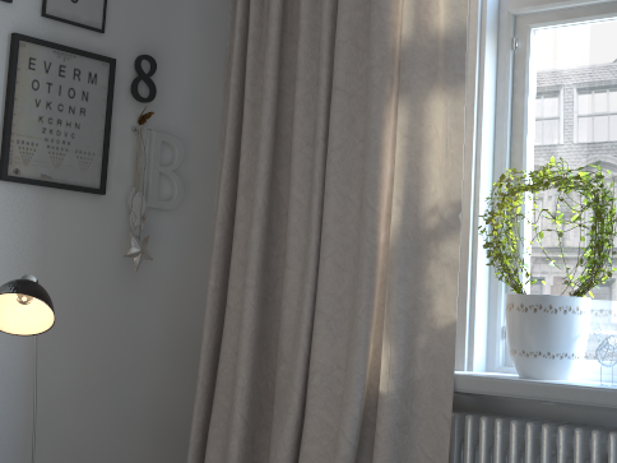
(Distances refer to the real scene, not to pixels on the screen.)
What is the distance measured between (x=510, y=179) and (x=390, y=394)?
71 centimetres

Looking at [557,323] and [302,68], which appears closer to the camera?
[557,323]

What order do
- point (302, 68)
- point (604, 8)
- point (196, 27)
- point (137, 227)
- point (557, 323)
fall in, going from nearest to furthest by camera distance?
1. point (557, 323)
2. point (604, 8)
3. point (302, 68)
4. point (137, 227)
5. point (196, 27)

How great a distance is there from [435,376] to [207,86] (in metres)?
1.36

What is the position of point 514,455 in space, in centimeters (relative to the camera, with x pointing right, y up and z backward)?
(50, -55, -279)

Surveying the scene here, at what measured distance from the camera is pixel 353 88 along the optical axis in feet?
10.2

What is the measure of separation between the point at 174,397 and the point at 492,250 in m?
1.19

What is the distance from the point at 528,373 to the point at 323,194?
734 millimetres

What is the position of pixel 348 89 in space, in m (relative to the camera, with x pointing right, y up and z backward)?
(0.11, 0.39, -3.10)

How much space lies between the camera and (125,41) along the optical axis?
3.45 m

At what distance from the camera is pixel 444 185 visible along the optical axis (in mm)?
2901

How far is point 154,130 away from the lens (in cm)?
355

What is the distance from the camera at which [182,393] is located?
363cm

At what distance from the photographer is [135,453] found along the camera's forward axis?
11.4 ft

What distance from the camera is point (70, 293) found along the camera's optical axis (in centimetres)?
330

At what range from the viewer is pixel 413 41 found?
9.71ft

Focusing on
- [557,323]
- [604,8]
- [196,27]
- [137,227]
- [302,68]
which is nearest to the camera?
[557,323]

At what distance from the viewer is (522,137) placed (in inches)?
123

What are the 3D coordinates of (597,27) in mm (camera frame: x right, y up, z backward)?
(781, 552, -3035)

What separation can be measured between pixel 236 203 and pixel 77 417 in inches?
30.5

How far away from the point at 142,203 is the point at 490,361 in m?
1.15

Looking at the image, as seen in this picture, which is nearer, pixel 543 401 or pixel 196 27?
pixel 543 401
